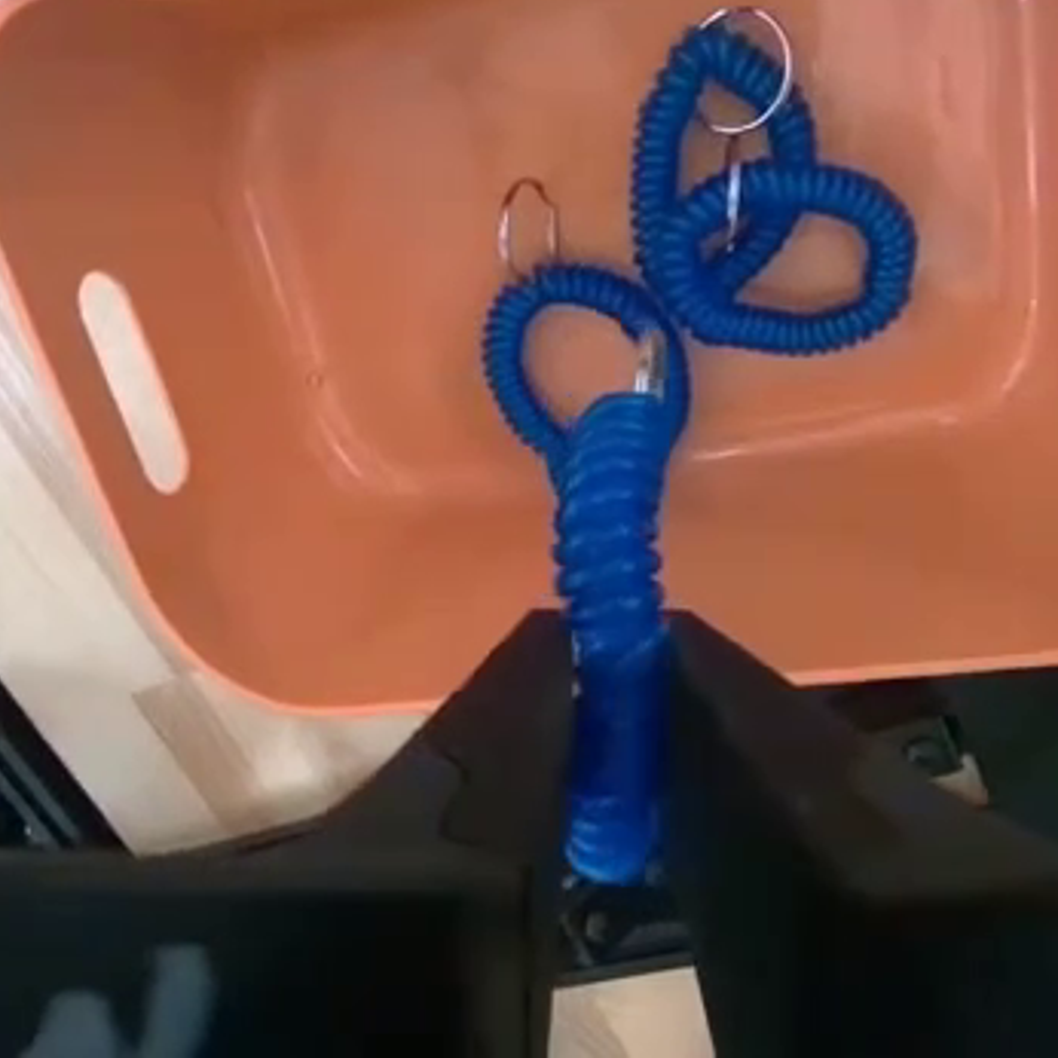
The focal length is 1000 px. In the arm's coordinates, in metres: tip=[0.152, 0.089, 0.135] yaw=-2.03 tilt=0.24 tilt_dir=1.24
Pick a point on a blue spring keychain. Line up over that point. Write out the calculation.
Blue spring keychain: pixel (597, 509)
Where the gripper would land: (617, 677)
Offset right in the image ~ -0.003 m
Offset up in the image ~ 0.020 m
Image right, in the arm's axes = (cos(yaw), sin(yaw)) = (cos(-2.03), sin(-2.03)) = (-0.443, -0.896)
Image up, in the arm's axes = (-sin(yaw), cos(yaw)) = (0.896, -0.443)
Move = offset right * image right + offset up * image up = -0.003 * (-0.443, -0.896) + 0.020 * (0.896, -0.443) = (0.019, -0.006) m
New position = tip + move = (0.152, 0.089) + (0.019, -0.006) = (0.171, 0.083) m
Length of the move = sqrt(0.019**2 + (-0.006)**2) = 0.01992 m
Lined up already (within 0.02 m)? 0.01992 < 0.02, so yes
